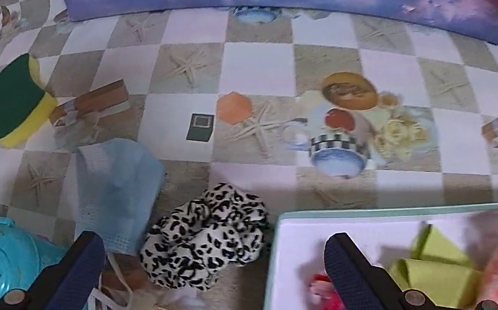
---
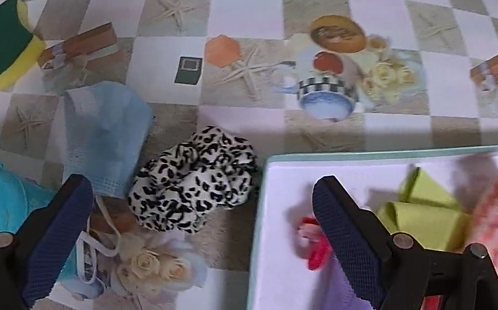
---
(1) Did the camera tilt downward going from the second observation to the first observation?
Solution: no
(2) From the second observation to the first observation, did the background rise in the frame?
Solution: no
